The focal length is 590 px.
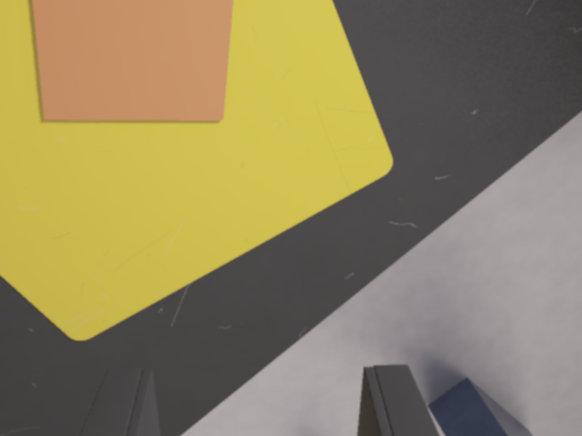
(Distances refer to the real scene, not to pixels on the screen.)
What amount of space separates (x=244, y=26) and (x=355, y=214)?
0.547 feet

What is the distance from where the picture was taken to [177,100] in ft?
1.154

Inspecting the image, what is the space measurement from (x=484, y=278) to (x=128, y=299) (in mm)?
1262

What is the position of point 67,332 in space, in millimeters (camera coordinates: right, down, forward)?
(-164, 84, 427)

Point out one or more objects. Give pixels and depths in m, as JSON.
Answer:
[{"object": "tile", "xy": [133, 42], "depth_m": 0.326}]

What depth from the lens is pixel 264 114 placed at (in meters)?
0.377

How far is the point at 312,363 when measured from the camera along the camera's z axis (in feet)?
4.986

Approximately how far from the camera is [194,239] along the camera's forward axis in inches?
16.30

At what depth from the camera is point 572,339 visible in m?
1.798

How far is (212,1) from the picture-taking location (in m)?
0.327

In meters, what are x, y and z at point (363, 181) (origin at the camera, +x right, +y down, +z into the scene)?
(0.052, -0.026, 0.429)

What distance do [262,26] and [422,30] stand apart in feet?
0.342

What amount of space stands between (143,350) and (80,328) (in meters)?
0.056

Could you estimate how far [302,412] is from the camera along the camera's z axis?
5.329 feet

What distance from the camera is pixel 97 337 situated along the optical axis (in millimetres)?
439
